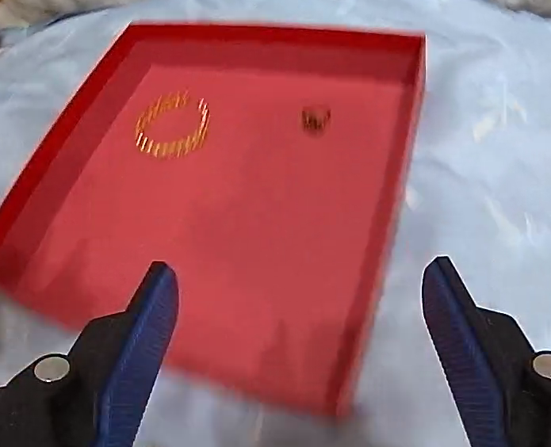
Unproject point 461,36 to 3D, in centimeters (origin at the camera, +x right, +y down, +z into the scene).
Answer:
(13.8, -13.7, 32.8)

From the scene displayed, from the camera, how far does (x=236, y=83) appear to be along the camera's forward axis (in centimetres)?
37.3

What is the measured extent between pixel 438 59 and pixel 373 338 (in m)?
0.20

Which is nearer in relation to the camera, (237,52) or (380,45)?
(380,45)

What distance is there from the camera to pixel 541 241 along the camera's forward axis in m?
0.26

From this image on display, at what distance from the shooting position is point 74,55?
0.44m

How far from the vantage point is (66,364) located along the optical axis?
79 mm

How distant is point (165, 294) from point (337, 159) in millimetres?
224

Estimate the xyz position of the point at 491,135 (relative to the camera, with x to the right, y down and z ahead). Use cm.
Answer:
(14.3, -5.6, 29.9)

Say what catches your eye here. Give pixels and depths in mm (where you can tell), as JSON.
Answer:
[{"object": "gold bangle", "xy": [173, 127]}, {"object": "shallow red tray", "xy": [220, 250], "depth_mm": 300}]

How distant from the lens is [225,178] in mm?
329

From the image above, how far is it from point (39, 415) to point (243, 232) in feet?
0.78

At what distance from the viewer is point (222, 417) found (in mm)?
244

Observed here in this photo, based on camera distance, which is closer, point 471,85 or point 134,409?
point 134,409

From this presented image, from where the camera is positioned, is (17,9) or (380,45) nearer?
(380,45)

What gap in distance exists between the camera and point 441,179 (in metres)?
0.30

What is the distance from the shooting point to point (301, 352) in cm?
25.8

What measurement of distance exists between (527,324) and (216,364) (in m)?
0.17
